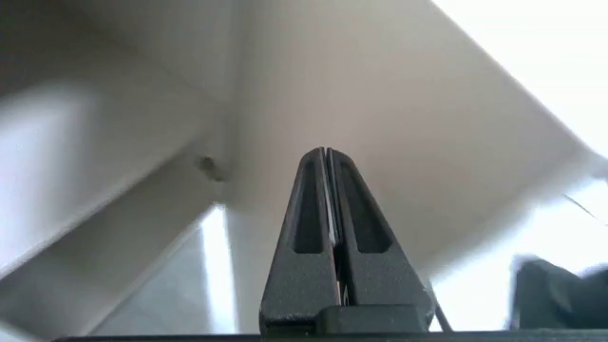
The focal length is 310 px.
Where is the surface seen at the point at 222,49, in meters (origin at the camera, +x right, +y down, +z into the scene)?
(-0.117, -0.180, 0.449)

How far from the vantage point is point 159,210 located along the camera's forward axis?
681mm

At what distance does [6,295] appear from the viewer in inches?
20.26

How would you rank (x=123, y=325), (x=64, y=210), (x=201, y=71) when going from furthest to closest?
(x=123, y=325) > (x=201, y=71) > (x=64, y=210)

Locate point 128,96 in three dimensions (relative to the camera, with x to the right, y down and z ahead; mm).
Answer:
(-282, -124, 495)

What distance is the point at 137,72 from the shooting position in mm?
532

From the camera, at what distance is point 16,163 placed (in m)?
0.384

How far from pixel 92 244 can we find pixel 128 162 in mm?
293

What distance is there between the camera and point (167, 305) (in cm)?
69.5

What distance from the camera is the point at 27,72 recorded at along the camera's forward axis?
0.477 metres

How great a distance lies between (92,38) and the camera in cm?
56.2

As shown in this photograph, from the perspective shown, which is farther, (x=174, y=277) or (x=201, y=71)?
(x=174, y=277)

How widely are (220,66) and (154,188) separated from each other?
1.228ft

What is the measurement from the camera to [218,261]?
0.790m

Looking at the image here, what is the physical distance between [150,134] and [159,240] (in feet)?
0.929

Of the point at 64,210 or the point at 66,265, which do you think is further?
the point at 66,265

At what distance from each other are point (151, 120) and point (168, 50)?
130mm

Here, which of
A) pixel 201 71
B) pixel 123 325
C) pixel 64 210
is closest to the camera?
pixel 64 210

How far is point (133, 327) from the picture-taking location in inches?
25.53

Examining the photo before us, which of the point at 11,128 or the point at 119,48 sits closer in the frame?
the point at 11,128

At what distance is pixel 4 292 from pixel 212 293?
0.379 m

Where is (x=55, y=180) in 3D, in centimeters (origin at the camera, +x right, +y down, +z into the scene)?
(-31.1, 0.9, 38.3)

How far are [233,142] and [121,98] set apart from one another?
189 mm
